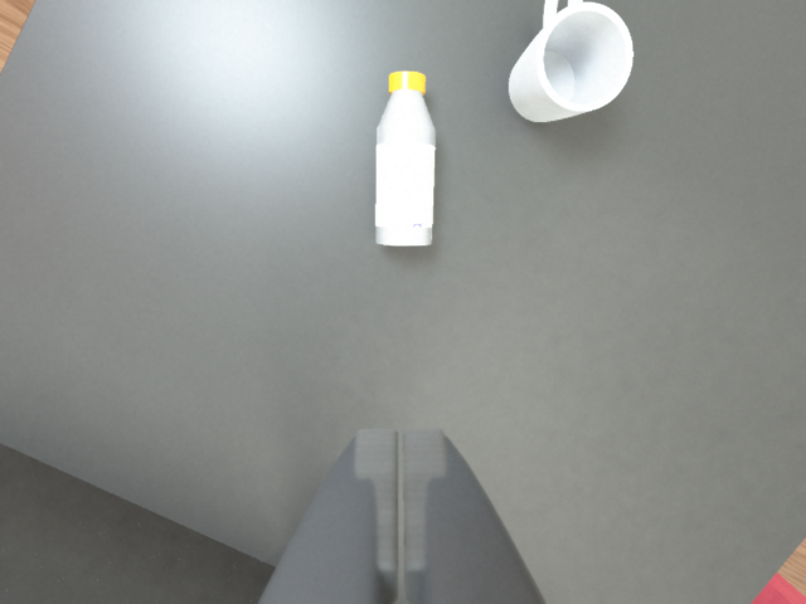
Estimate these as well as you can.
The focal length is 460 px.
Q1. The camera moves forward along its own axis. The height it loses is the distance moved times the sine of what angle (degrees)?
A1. 77 deg

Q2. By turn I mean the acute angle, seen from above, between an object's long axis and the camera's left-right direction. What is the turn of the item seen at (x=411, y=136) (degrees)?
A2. 89 deg

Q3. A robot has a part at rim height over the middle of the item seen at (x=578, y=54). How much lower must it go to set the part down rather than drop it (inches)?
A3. 3 inches

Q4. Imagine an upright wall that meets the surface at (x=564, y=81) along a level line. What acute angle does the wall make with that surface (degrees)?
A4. 90 deg

